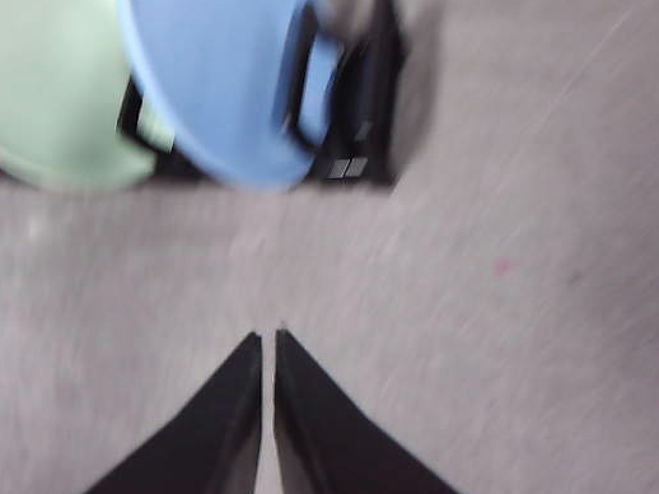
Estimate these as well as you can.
Should the gripper move up or down in the image if it needs to get away from the pale green plate at (17, 18)? down
Which way — left or right — should the gripper slide to line up with the pale green plate at (17, 18)? left
